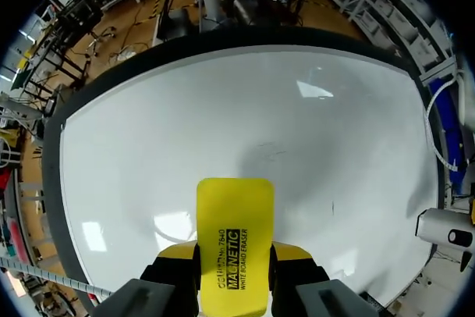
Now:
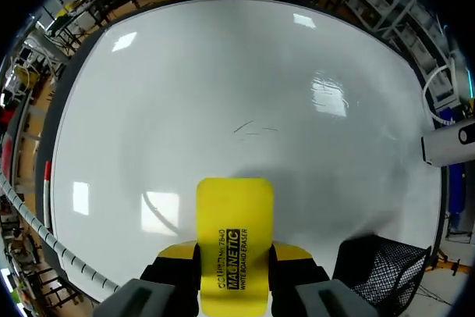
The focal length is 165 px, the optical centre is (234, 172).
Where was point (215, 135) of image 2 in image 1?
hidden
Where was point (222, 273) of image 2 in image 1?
moved
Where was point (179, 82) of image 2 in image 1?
hidden
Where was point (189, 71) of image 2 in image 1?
hidden
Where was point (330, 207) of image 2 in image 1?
hidden
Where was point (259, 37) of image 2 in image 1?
[260, 158]
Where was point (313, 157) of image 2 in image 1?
hidden
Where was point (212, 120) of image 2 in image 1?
hidden
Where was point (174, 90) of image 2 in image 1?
hidden
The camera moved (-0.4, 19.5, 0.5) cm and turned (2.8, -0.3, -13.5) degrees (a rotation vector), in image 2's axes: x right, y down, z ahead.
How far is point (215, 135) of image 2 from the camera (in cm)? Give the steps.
Match in image 1: hidden, so can't triangulate
Depth by eye ≈ 16.1 cm
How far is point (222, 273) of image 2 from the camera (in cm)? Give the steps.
Match in image 1: it moved, so can't triangulate
Depth by eye ≈ 8.4 cm
